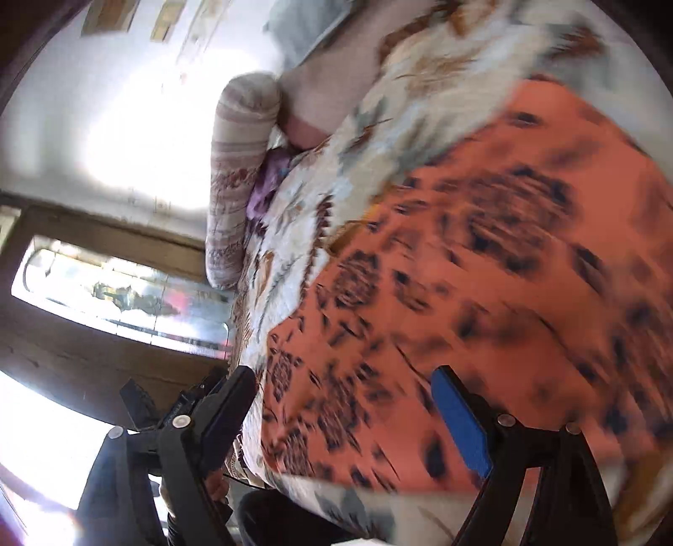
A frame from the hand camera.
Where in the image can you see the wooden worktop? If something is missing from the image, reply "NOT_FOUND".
NOT_FOUND
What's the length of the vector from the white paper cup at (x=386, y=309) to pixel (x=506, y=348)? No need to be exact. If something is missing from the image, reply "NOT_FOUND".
NOT_FOUND
